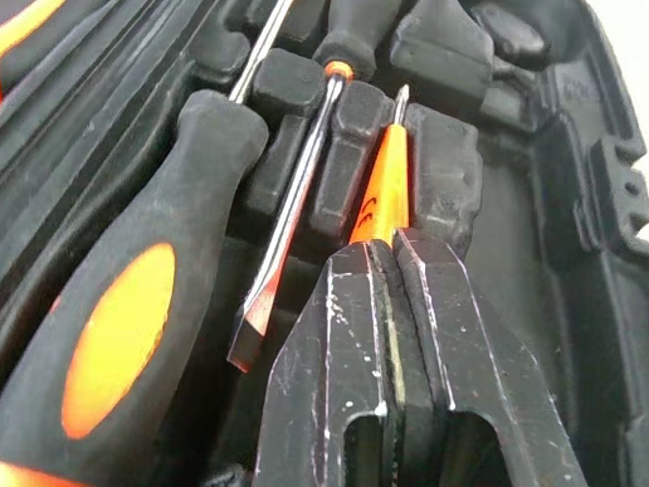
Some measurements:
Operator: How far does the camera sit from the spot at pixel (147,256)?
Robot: 87 mm
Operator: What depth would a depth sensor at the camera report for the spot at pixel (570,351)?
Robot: 125 mm
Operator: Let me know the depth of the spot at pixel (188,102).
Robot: 114 mm
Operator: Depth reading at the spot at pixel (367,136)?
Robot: 129 mm
